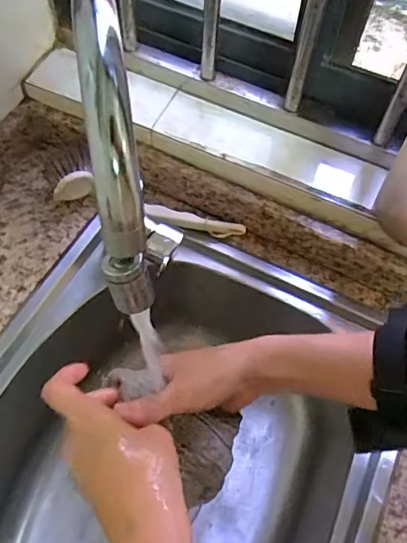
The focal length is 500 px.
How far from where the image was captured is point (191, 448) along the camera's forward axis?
391 mm

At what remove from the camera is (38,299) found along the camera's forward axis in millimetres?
515

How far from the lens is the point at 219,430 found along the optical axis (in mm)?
397

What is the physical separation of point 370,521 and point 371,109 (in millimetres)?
400

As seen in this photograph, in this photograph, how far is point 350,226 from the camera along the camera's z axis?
523mm

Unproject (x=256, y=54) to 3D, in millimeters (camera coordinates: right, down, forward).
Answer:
(59, -243, 547)

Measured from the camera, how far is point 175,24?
0.568 meters

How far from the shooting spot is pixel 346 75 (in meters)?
0.503

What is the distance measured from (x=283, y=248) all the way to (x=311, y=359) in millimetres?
220

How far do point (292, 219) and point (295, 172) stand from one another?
0.052 m

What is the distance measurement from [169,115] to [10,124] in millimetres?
186

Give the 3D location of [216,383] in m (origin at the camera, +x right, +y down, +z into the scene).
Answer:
(0.010, 0.081, 0.374)

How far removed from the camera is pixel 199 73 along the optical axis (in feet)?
1.830

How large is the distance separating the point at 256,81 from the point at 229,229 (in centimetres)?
17.2

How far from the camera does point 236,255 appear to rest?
0.562 metres

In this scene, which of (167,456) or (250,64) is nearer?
(167,456)

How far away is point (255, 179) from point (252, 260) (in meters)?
0.090

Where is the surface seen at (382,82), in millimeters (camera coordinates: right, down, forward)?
(183, -194, 500)

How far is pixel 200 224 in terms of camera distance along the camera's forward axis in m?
0.560
